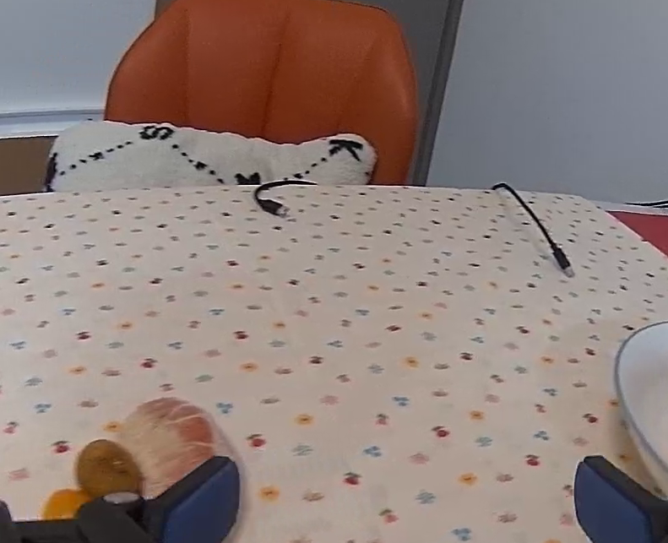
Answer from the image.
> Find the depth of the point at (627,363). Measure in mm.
About 300 millimetres
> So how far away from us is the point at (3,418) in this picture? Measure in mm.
About 261 millimetres
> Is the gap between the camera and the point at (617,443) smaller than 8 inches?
No
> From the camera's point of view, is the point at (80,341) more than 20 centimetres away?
Yes
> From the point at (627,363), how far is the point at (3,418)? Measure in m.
About 0.312 metres
